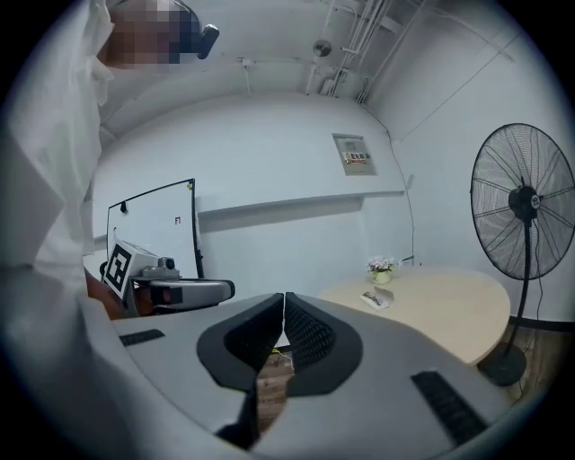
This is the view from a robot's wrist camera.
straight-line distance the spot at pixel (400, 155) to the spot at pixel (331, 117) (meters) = 1.06
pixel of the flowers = (383, 268)
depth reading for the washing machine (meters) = not in this picture
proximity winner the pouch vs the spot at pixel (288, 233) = can't see any pouch
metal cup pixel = metal cup not visible
